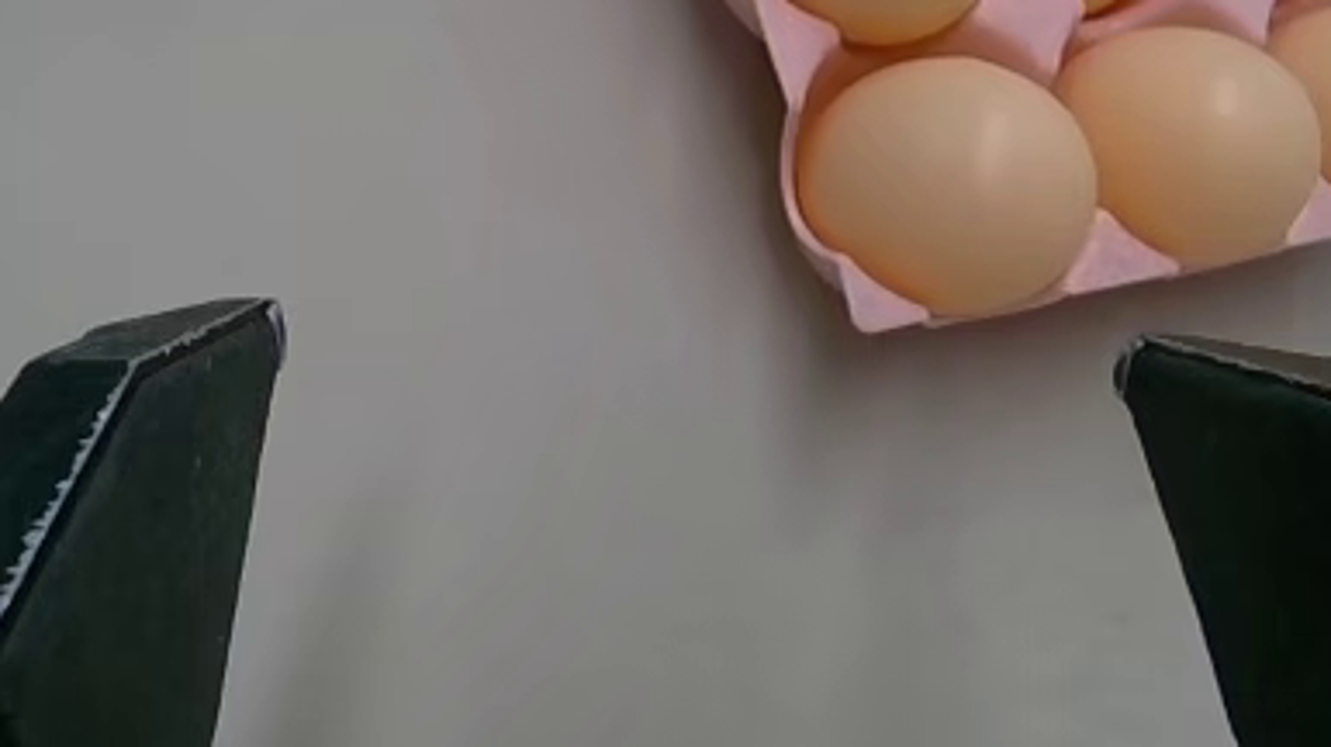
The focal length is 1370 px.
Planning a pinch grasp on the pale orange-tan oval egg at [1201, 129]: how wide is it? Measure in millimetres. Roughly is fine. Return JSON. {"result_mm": 37}
